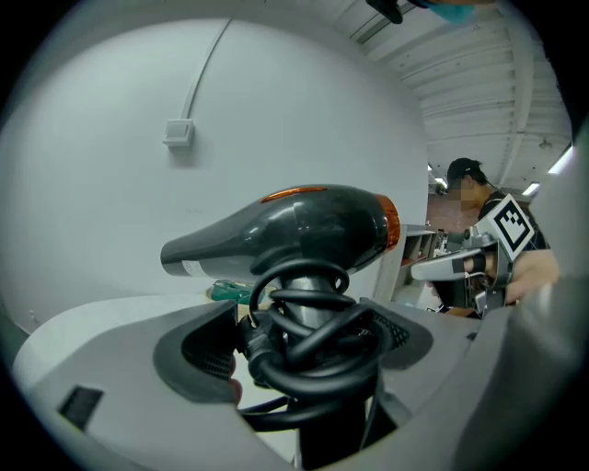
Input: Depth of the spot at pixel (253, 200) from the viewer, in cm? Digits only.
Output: 48.7
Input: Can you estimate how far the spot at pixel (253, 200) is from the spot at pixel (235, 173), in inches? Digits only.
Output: 4.6
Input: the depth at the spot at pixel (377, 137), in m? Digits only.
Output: 0.690
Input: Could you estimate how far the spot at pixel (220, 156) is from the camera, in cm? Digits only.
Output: 41.2
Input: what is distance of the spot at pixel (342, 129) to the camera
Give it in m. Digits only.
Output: 0.581
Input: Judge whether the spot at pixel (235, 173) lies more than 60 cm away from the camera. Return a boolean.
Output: False
